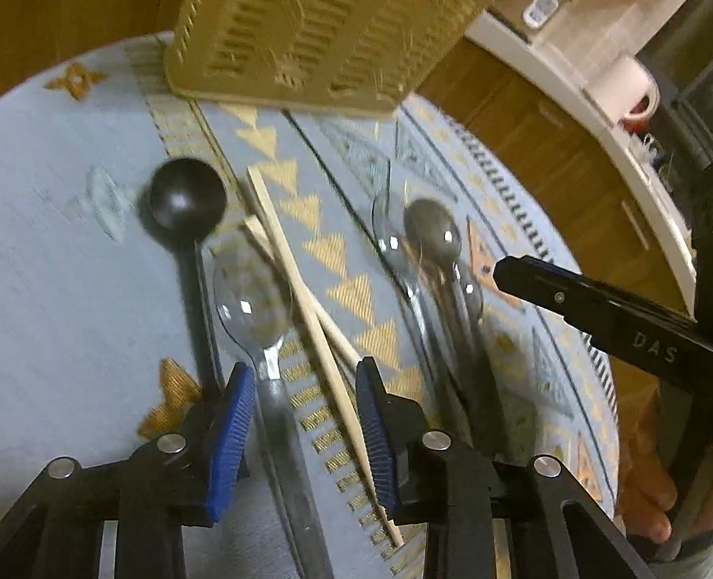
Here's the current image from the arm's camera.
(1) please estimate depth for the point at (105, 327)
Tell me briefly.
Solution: Depth: 4.9 inches.
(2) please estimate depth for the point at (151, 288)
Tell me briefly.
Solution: Depth: 5.5 inches.
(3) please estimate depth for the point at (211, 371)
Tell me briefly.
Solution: Depth: 5.5 inches.
